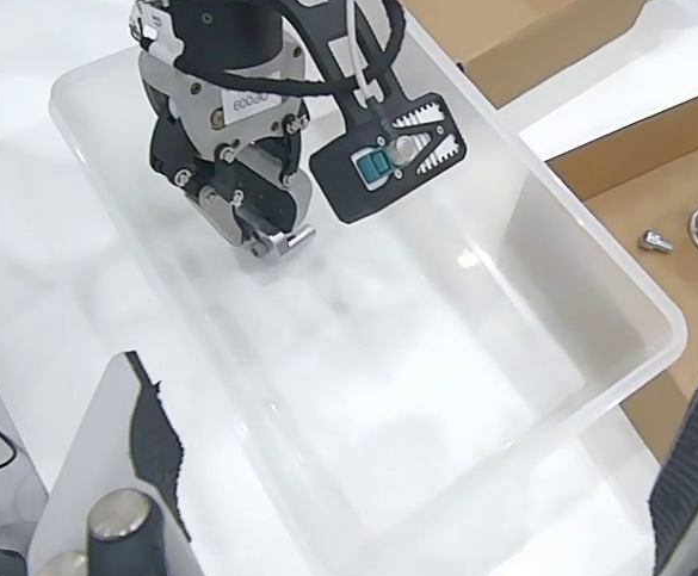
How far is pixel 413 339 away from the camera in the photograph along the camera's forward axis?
35.2 centimetres

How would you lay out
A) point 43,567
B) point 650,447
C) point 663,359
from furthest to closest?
point 650,447 → point 663,359 → point 43,567

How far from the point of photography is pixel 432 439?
327 millimetres

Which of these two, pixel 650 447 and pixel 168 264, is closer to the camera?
pixel 650 447

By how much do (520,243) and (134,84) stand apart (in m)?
0.239

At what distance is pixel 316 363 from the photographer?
35.0cm

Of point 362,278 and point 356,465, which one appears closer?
point 356,465

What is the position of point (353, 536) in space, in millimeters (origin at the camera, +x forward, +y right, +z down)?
(310, 1, 136)

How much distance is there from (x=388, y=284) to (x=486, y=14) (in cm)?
25.9

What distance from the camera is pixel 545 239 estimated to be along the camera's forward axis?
31.0cm

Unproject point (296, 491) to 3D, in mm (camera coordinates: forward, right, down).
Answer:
(321, -29, 115)

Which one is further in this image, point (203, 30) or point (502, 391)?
point (502, 391)

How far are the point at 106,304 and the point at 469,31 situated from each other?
333mm

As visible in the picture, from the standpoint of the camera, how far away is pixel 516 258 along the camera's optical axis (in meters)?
0.349

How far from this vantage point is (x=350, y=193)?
24.3 cm

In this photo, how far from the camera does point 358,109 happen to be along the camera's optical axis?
24.0 cm

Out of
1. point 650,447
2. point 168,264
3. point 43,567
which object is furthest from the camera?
point 168,264

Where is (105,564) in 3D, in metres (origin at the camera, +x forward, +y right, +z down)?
(0.080, -0.032, 0.037)

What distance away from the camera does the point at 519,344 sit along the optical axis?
34.5 cm

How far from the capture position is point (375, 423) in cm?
33.3

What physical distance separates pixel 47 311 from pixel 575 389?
32.3 cm

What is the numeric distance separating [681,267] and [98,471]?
37.2cm

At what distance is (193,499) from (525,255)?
22.9cm
